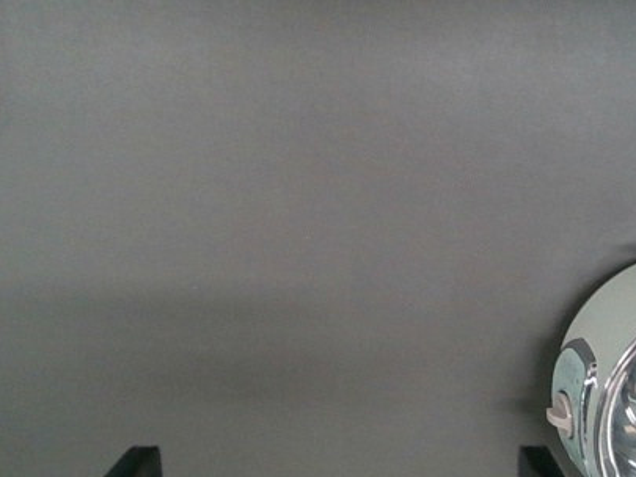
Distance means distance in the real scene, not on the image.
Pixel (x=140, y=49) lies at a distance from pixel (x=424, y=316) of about 0.367m.
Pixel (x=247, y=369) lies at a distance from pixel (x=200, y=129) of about 0.241m.
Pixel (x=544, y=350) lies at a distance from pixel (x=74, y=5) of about 0.551m.
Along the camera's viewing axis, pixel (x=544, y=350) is 0.579m out.
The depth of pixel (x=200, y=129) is 0.585m.
